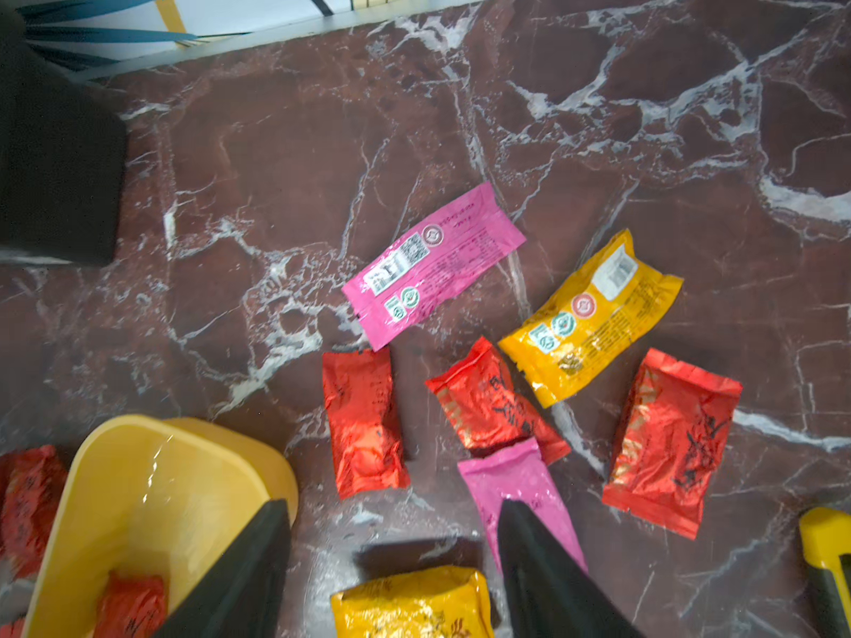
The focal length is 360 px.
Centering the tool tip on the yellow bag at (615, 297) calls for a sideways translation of 145 millimeters right.
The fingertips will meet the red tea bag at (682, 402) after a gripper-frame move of 185 millimeters right, 61 millimeters down and 120 millimeters forward.
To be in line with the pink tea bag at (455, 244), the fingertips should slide 45 millimeters right.
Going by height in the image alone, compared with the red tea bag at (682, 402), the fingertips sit lower.
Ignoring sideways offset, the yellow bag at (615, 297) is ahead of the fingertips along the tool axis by 152 millimeters.
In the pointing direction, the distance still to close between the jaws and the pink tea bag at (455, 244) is 195 millimeters.
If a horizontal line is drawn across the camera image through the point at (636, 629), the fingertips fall above it.
